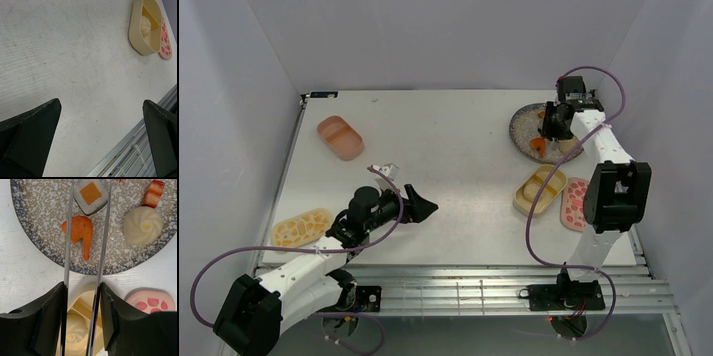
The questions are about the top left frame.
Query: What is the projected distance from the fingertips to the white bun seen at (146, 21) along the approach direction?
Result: 320mm
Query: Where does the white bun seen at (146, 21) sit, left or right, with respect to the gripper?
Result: right
